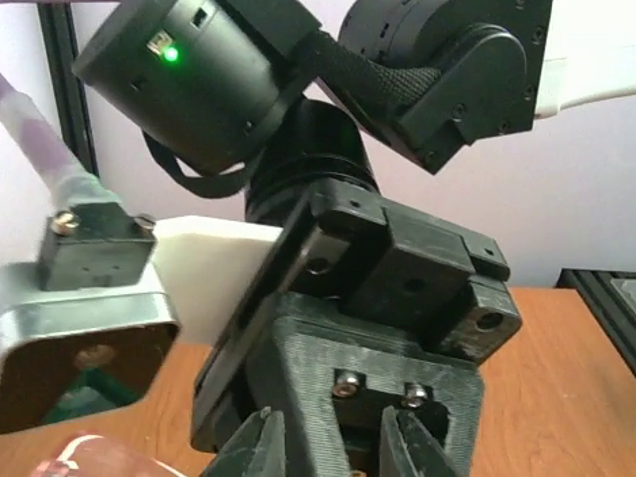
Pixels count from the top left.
need distance pixel x=267, y=462 to pixel x=233, y=282
Options: 4.9 cm | 8.3 cm
-> 8.3 cm
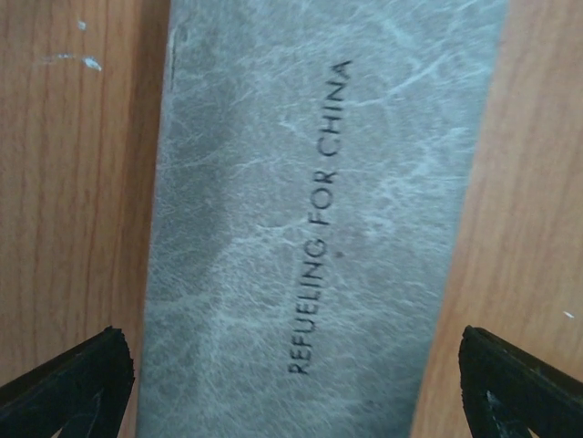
need distance pixel x=502, y=183 to pixel x=464, y=35
Options: 5.7 cm | 0.8 cm | 3.0 cm | 1.6 cm
-> 5.7 cm
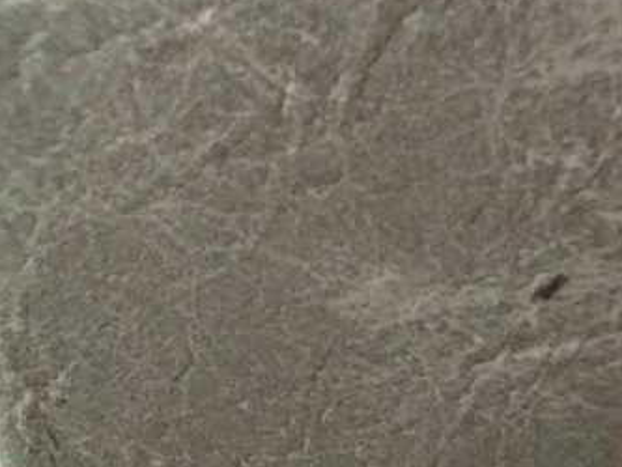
need distance pixel x=363, y=428 to pixel x=445, y=454
I need it in cm.
-> 0.7 cm
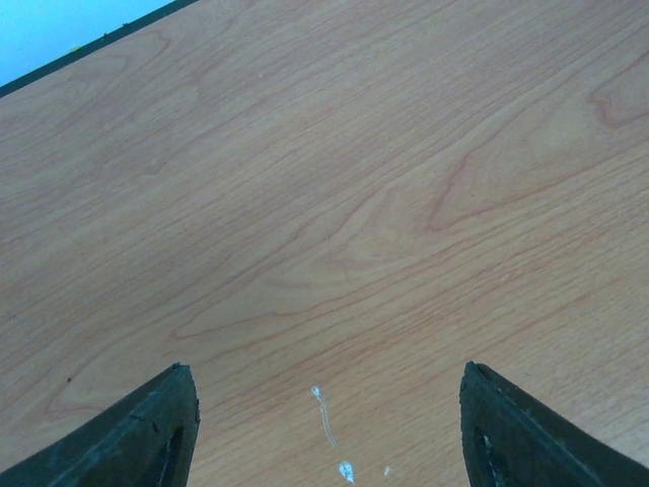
need distance pixel x=65, y=291 to pixel x=35, y=395
Options: 3.4 cm | 5.1 cm | 2.2 cm | 7.8 cm
-> 5.1 cm
